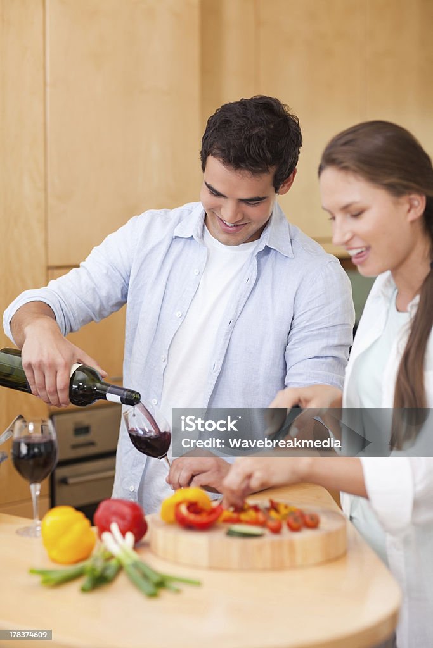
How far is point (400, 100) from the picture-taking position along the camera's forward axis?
3.87 m

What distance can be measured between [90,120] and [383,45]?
1.68m

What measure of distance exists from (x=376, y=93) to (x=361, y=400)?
9.13 feet

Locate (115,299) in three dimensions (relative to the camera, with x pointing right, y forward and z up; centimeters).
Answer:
(-24, 197, 6)

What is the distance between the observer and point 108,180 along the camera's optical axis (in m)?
2.76

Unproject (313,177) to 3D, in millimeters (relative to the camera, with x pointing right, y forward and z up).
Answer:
(414, 3535, 626)

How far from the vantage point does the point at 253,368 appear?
1.81 m

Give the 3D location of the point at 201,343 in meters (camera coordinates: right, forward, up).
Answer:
(-0.03, 1.84, -0.04)

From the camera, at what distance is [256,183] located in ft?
5.46

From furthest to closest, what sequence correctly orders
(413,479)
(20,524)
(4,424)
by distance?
(4,424) → (20,524) → (413,479)

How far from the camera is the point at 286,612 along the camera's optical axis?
1000 millimetres

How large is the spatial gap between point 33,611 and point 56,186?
1.84m

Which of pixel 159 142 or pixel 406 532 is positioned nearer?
pixel 406 532

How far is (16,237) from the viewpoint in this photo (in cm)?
256

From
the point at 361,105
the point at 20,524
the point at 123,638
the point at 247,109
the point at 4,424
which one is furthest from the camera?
the point at 361,105

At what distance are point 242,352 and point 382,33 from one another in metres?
2.46

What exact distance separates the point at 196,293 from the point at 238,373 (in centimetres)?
21

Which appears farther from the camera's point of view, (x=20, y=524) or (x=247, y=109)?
(x=247, y=109)

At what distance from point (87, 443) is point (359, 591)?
1.87 m

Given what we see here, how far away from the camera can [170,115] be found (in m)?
2.89

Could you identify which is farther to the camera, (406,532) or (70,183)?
(70,183)

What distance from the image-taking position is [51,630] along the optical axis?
96cm

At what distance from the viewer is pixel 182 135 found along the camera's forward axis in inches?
115
